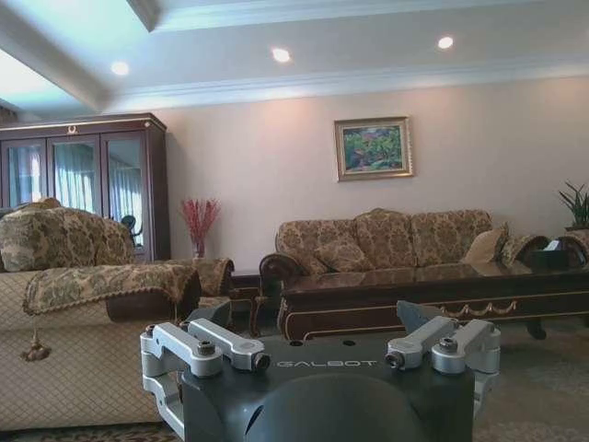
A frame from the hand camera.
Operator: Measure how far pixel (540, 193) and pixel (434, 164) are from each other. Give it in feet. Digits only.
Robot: 3.7
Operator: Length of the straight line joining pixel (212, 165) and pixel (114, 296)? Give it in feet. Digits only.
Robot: 8.7
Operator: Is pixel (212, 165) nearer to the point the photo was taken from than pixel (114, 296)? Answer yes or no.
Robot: no
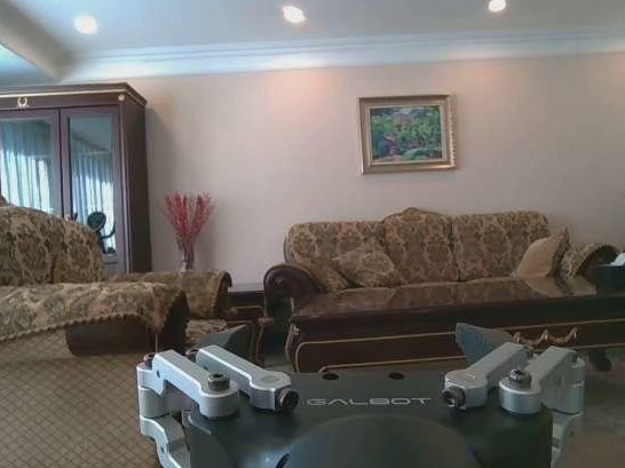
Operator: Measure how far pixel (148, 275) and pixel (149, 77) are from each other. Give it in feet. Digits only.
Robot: 7.3
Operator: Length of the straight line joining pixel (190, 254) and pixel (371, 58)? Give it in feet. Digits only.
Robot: 7.2
